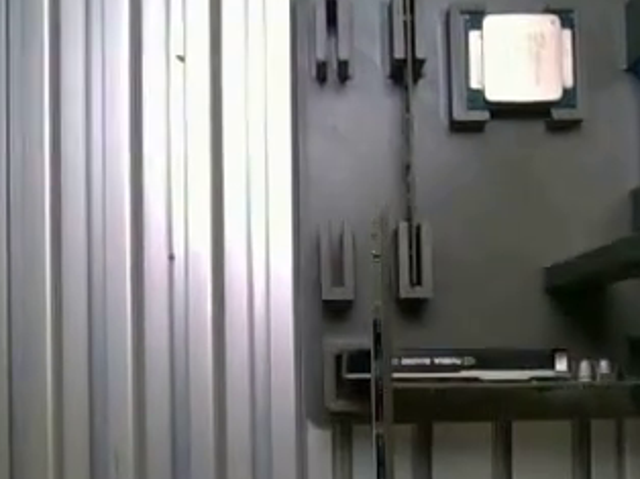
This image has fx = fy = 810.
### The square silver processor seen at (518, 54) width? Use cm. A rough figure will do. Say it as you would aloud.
five centimetres

